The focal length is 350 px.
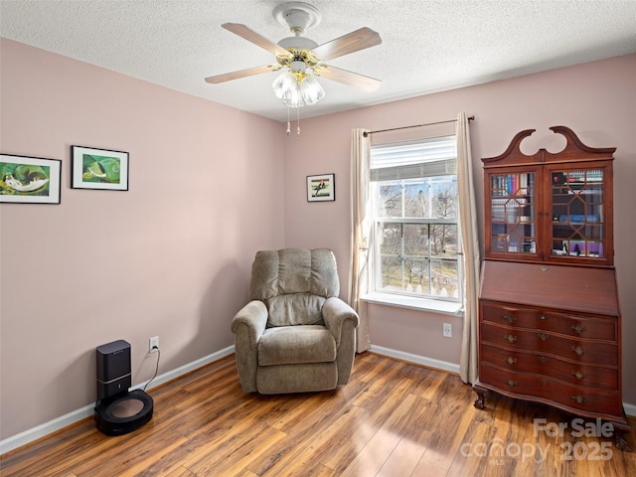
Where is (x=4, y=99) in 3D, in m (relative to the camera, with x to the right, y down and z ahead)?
(-1.90, -0.84, 2.12)

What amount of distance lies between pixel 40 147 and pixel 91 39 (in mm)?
765

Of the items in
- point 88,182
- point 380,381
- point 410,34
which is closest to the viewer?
point 410,34

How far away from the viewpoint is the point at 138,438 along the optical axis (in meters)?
2.27

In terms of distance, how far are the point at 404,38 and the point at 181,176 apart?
2102 mm

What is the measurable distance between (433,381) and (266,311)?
5.09ft

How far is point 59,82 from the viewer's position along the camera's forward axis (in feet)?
7.70

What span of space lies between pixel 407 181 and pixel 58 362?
3167 mm

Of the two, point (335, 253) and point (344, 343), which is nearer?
point (344, 343)

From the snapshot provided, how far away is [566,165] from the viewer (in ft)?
7.65

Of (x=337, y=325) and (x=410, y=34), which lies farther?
(x=337, y=325)

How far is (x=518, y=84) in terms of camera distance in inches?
108

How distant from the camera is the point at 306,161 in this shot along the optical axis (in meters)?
3.96

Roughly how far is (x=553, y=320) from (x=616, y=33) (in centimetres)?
179

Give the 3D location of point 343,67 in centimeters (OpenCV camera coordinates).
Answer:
(19, -127, 261)

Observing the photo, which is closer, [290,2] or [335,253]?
[290,2]

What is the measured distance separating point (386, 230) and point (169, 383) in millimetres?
2459

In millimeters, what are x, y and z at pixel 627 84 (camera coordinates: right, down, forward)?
(2096, -1039, 2377)

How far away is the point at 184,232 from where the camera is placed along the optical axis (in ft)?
10.3

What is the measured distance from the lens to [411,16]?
1930 millimetres

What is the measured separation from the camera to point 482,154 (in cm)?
292

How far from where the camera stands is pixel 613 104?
242 centimetres

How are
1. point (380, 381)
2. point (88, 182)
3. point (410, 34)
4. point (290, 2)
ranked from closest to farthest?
1. point (290, 2)
2. point (410, 34)
3. point (88, 182)
4. point (380, 381)
